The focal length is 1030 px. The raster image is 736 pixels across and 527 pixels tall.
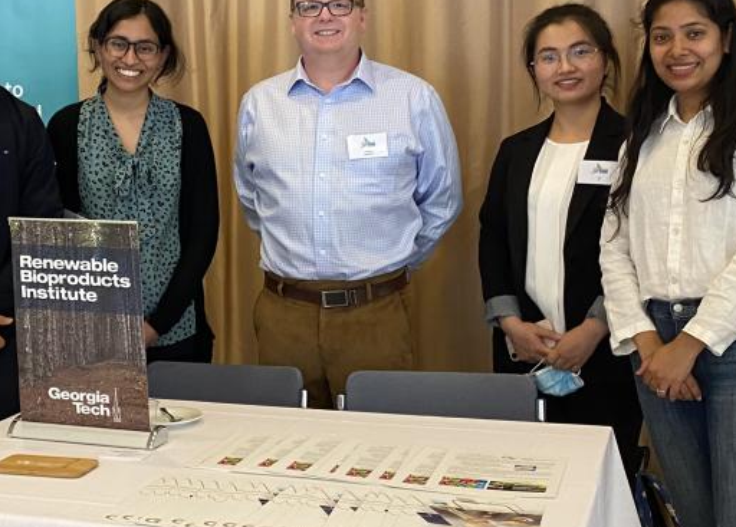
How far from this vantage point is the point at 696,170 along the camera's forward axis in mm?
2225

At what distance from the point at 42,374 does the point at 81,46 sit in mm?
2033

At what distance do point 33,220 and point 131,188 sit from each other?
0.93 metres

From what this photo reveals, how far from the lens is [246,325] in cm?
367

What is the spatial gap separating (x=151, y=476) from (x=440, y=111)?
5.07 feet

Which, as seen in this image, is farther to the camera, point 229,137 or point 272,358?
point 229,137

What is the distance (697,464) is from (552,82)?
109 cm

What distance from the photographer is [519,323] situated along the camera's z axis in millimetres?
2789

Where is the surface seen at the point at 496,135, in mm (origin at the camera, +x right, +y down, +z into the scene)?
(423, -422, 3418)

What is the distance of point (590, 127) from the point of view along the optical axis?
2858 mm

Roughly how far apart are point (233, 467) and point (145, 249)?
120cm

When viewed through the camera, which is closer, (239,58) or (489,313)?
(489,313)

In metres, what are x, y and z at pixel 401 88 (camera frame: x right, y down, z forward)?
(0.09, -0.49, 2.90)

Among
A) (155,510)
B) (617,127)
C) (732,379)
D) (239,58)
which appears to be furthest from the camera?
(239,58)

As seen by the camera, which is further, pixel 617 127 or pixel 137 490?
pixel 617 127

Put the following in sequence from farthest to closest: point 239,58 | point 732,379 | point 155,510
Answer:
point 239,58 → point 732,379 → point 155,510

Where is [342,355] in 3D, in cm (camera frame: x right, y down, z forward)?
(-7, 25, 284)

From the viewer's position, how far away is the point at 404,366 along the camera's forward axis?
2930mm

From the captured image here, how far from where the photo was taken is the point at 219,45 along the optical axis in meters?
3.62

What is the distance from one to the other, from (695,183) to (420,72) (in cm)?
140

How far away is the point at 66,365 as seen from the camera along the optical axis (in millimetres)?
1930

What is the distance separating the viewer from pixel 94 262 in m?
1.88

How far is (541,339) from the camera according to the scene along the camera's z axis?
9.00 feet
